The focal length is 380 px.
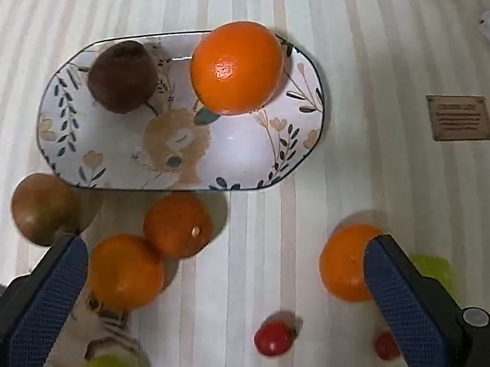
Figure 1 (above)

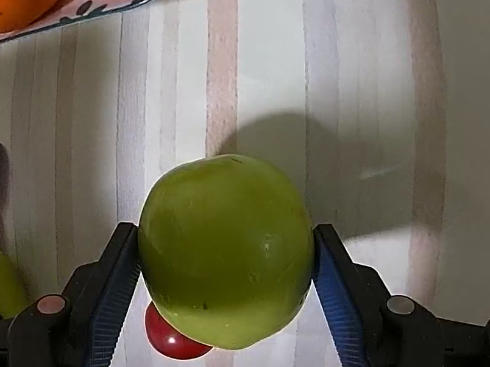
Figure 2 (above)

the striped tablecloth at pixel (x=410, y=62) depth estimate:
0.13 meters
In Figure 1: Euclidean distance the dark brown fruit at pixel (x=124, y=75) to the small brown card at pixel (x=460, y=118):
0.33 meters
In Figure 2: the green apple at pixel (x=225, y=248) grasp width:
0.05 meters
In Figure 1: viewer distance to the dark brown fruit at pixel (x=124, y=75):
0.32 meters
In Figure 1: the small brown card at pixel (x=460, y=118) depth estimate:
0.33 meters
